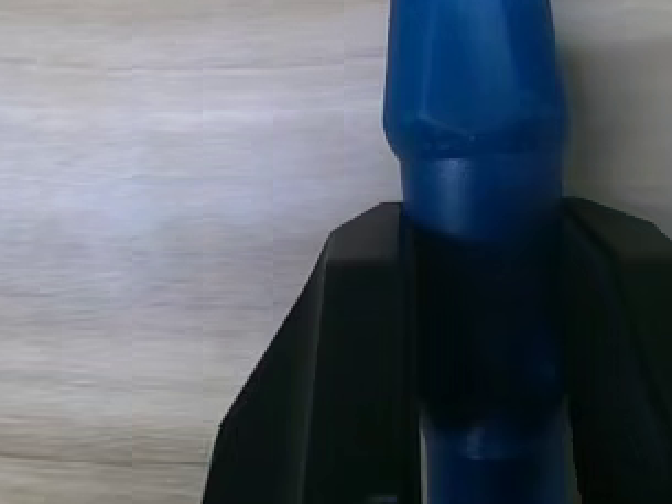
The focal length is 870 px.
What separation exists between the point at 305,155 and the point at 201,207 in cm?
1.6

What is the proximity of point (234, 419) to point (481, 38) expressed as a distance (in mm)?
45

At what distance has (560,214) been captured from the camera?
91mm

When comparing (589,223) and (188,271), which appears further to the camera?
(188,271)

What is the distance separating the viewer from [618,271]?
0.248ft

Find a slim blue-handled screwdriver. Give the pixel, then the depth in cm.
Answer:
[472, 36], 8.7 cm

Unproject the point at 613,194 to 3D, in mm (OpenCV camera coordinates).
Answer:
(34, -7, 103)

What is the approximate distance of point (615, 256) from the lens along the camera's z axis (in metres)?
0.078

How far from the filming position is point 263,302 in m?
0.118

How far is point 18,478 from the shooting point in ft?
0.424

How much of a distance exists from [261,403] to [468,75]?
0.039 meters

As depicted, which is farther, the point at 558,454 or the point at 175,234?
the point at 175,234

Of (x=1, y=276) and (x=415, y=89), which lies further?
(x=1, y=276)

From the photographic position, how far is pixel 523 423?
93mm

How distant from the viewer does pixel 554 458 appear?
95 millimetres

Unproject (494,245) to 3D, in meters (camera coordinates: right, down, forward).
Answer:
(0.016, -0.001, 0.089)

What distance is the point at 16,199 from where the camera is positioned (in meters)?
0.128

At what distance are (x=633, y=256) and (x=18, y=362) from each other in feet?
0.293
